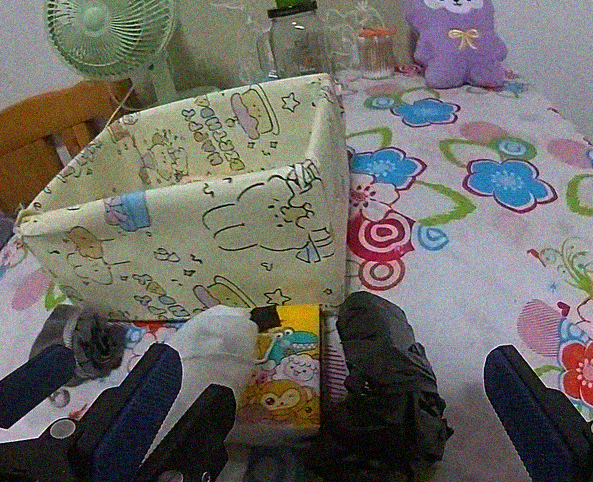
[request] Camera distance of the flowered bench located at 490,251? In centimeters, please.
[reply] 22.8 cm
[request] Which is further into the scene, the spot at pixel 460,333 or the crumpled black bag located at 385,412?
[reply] the spot at pixel 460,333
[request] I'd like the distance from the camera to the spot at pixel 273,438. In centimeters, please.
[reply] 14.8 cm
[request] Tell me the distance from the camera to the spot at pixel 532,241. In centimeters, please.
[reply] 22.6 cm
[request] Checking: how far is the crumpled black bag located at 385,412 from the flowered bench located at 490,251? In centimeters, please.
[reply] 14.8 cm
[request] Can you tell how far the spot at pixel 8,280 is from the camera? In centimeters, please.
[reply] 33.8 cm
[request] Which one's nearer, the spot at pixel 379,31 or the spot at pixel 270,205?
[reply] the spot at pixel 270,205
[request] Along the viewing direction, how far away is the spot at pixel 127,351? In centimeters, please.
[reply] 22.9 cm
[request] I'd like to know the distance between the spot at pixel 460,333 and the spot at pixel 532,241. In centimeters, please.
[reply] 9.6 cm
